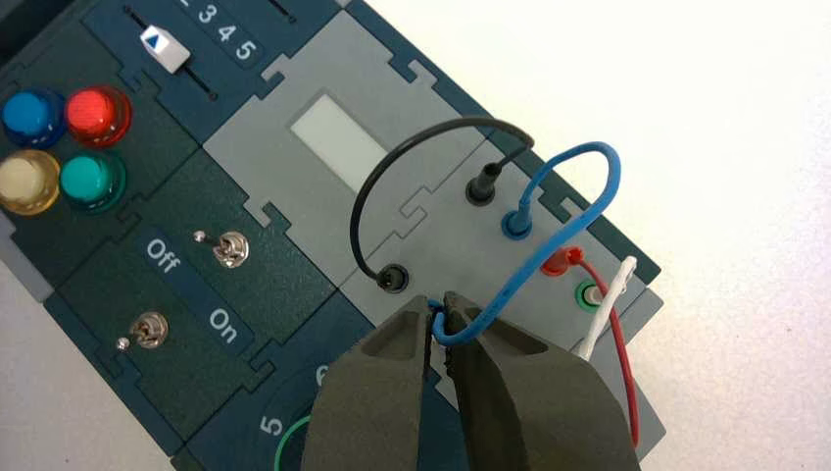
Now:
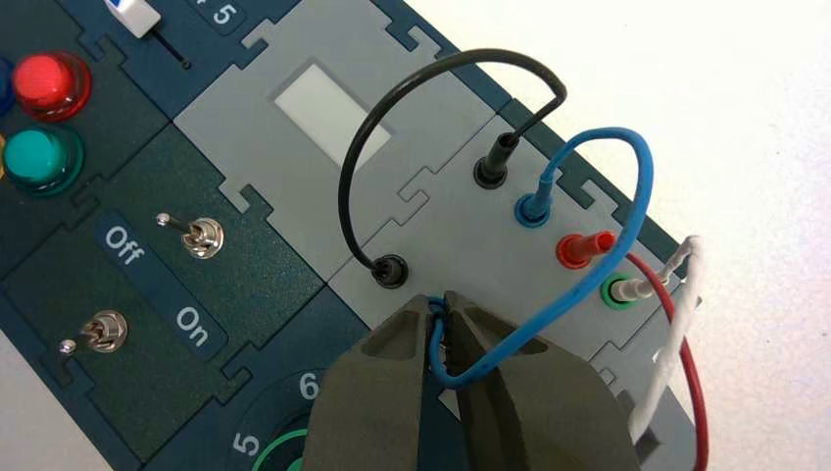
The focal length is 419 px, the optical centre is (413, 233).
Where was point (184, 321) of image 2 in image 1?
[216, 321]
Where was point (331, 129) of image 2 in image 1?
[340, 152]
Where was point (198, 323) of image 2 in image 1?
[228, 323]
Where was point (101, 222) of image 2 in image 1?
[143, 235]
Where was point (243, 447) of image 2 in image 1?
[269, 428]
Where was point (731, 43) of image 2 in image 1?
[708, 62]
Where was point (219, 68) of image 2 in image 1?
[241, 98]
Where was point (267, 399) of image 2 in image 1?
[288, 388]
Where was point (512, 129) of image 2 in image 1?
[498, 153]
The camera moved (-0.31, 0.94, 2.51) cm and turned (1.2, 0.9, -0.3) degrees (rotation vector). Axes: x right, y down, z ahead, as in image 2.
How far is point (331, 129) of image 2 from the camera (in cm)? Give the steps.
Match in image 1: (340, 152)
Lens distortion: small
Corrected for the turn = (340, 152) rotated by (-1.2, -0.9, 0.3) degrees = (334, 160)
Disparity in y = 160 − 129 = 31 px
Pixels from centre = 160 − 233 = -73 px
Depth = (focal length × move down − pixels from centre × move ahead) / disparity = (419 × 0.94 − (-73) × 2.51) / 31 = (393.86 − (-183.23)) / 31 = 577.09 / 31 = 18.6 cm
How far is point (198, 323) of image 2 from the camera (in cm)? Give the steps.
Match in image 1: (228, 323)
Lens distortion: small
Corrected for the turn = (228, 323) rotated by (-1.2, -0.9, 0.3) degrees = (219, 332)
Disparity in x = 219 − 198 = 21 px
Pixels from centre = 219 − 413 = -194 px
Depth = (focal length × move right − pixels from centre × move ahead) / disparity = (419 × (-0.31) − (-194) × 2.51) / 21 = (-129.89 − (-486.94)) / 21 = 357.05 / 21 = 17.0 cm
